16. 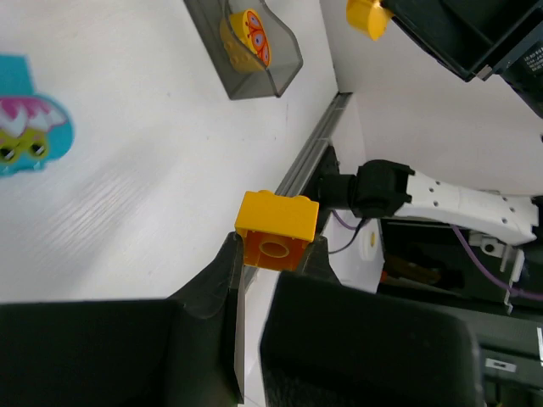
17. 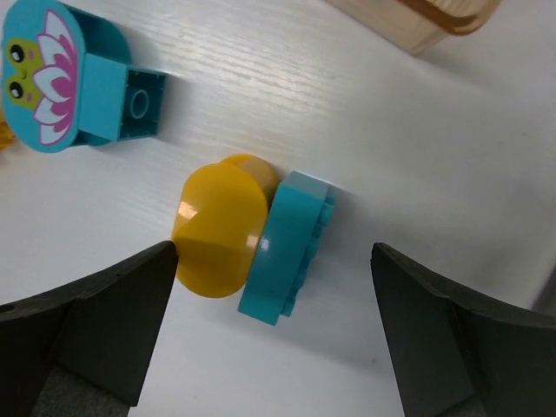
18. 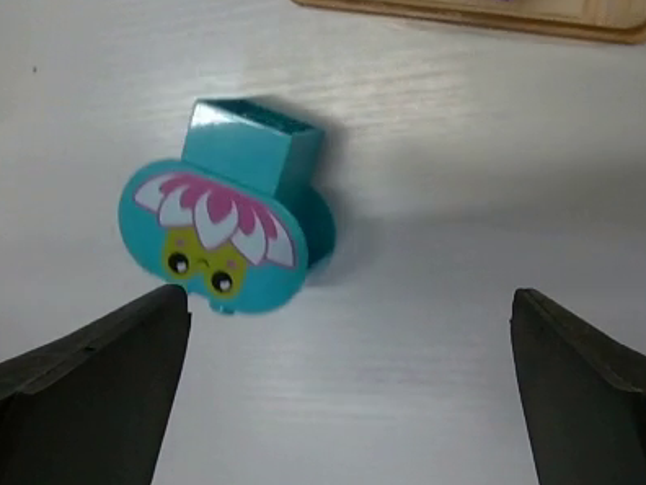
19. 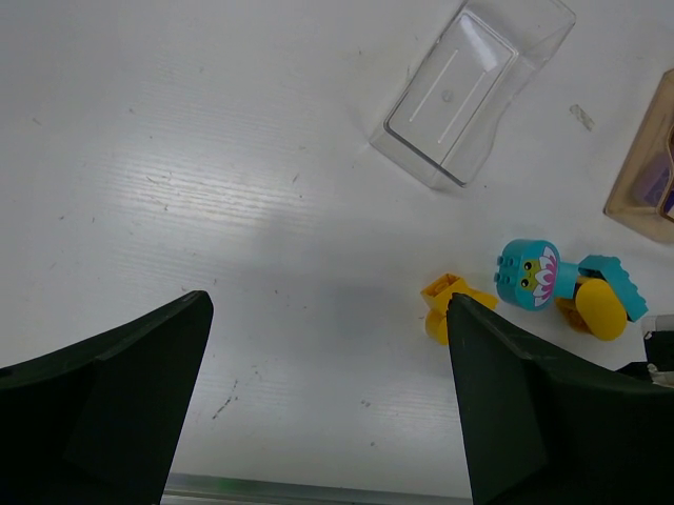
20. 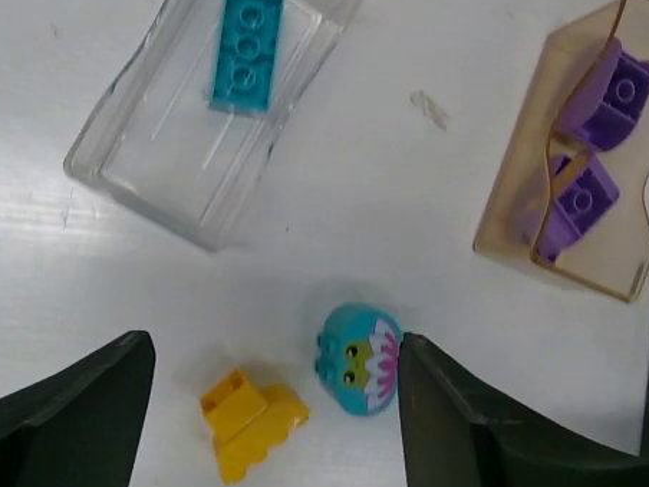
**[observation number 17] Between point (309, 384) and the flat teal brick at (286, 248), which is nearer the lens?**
flat teal brick at (286, 248)

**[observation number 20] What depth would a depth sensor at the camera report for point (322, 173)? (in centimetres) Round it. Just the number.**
34

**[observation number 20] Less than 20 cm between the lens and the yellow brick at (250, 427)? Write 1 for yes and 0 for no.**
0

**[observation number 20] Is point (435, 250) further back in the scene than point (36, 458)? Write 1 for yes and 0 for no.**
1

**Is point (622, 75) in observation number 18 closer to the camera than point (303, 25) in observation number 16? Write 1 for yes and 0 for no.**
1

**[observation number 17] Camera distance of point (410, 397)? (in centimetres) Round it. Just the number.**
10

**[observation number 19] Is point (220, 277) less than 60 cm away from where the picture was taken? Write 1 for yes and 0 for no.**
1

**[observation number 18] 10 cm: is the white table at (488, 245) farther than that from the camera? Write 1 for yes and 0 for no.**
1

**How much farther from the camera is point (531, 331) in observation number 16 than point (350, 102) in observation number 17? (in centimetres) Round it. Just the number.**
301

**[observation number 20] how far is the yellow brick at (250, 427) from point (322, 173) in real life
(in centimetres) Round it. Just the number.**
15

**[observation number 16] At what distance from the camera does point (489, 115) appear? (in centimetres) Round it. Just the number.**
66

